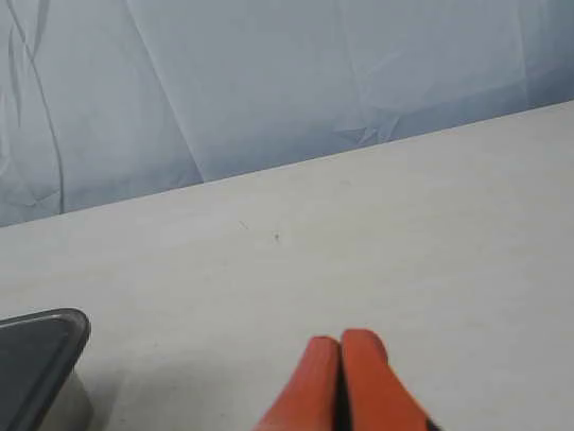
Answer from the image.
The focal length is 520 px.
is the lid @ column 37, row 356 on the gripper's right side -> no
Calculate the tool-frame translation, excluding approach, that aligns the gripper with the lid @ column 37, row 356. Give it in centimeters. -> Go 18.2 cm left and 10.9 cm down.
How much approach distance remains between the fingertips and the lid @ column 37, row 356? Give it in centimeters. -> Still 17.6 cm.
